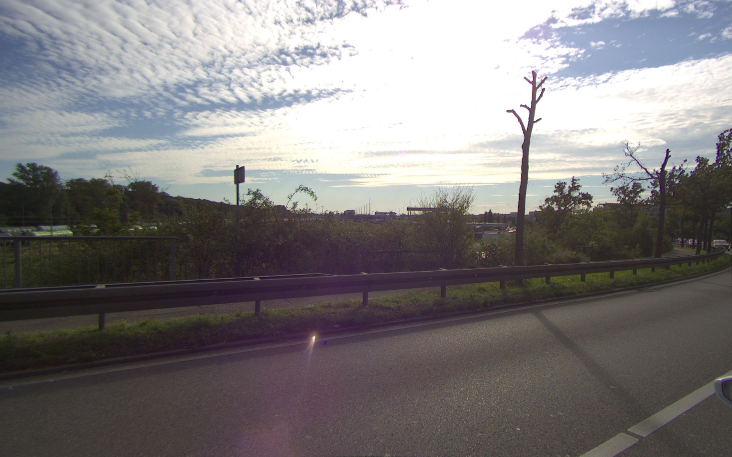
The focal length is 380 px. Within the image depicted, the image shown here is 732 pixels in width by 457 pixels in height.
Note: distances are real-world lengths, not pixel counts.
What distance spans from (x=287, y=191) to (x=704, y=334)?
9482mm

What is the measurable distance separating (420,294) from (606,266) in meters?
7.38

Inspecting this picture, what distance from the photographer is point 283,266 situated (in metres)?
8.81

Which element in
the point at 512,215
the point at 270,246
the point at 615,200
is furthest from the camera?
the point at 615,200

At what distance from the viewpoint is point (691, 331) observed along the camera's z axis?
6.00m

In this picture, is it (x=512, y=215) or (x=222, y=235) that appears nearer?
(x=222, y=235)

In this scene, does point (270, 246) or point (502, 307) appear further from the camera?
point (270, 246)

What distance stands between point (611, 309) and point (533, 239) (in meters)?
9.74

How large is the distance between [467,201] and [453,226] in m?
1.04

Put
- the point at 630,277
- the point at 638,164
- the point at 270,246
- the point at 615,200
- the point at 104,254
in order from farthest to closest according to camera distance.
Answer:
the point at 615,200, the point at 638,164, the point at 630,277, the point at 270,246, the point at 104,254

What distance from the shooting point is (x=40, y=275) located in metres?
7.24

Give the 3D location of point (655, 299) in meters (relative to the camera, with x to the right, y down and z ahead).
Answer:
(6.99, 1.61, 9.15)

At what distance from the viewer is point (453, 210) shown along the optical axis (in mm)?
13018

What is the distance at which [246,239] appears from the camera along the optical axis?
8916 mm

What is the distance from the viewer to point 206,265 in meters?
9.56

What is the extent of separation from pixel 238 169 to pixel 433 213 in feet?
23.6

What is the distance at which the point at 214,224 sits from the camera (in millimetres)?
8848

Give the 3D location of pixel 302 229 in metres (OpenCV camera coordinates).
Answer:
(-1.73, -0.05, 9.75)

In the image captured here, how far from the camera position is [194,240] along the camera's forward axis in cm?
1005

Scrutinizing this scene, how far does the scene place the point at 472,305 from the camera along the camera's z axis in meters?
7.46

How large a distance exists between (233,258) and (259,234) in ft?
2.57

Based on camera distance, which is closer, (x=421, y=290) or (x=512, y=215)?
(x=421, y=290)

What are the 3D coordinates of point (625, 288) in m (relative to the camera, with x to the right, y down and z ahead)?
(7.48, 1.60, 10.92)
